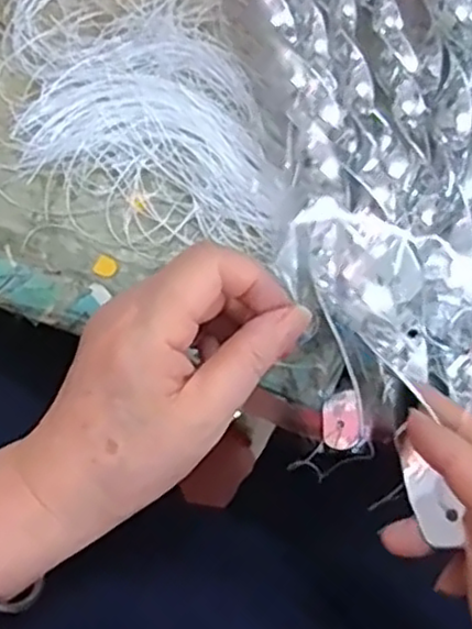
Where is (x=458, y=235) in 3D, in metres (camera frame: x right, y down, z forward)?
(0.101, -0.036, 0.333)

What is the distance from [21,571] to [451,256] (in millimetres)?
222

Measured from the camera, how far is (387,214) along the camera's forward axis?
358 millimetres

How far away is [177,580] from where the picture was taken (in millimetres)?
365

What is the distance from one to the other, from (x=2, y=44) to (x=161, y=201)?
0.412ft

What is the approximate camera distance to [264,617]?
37.9 centimetres

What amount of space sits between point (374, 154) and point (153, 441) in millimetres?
194

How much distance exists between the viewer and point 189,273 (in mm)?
268

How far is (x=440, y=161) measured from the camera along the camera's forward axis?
35.8 centimetres

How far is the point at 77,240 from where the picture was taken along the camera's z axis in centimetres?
37.3

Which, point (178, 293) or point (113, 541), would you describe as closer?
point (178, 293)

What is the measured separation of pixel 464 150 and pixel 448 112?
0.022m

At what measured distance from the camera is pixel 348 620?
39.0cm

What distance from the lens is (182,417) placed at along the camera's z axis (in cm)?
26.6

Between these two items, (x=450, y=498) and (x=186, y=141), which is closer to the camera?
(x=450, y=498)

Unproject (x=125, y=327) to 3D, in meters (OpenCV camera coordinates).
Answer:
(-0.039, 0.004, 0.262)

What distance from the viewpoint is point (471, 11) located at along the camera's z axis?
1.251ft

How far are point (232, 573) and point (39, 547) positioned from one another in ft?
0.457

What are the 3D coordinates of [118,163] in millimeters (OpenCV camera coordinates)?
(-61, -79, 380)

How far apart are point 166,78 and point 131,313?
6.96 inches

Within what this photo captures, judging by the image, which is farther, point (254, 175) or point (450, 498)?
point (254, 175)
